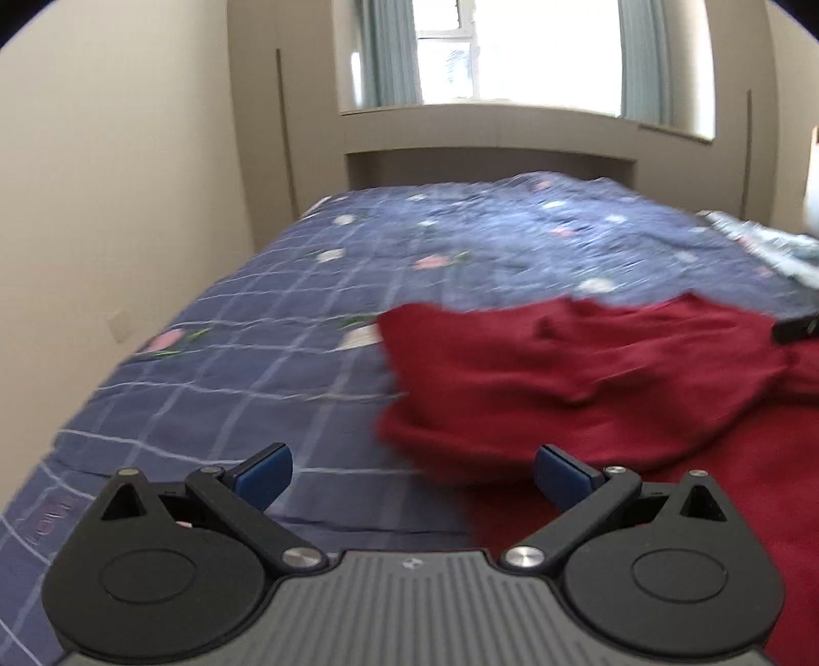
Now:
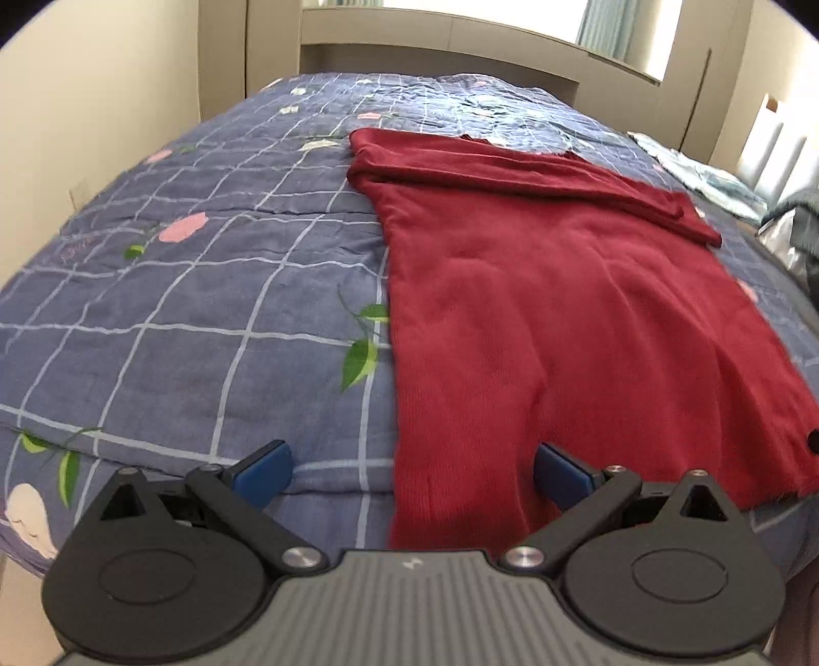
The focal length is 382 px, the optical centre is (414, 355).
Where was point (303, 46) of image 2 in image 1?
[347, 156]
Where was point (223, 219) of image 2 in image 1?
hidden
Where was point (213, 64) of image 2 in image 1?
[256, 179]
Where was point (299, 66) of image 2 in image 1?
[346, 178]
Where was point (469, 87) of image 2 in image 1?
[533, 191]
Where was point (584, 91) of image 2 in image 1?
[643, 169]
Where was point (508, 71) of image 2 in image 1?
[564, 162]
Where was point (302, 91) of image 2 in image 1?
[348, 219]
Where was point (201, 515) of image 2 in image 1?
on the gripper
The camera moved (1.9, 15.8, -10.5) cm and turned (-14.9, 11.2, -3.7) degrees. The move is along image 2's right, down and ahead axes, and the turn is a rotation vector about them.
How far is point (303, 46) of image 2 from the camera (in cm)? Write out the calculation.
In image 1: (347, 156)
Lens distortion: too large to triangulate
Depth ≈ 130.1 cm
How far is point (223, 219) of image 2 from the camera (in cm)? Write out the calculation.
In image 1: hidden, so can't triangulate
Depth ≈ 27.1 cm
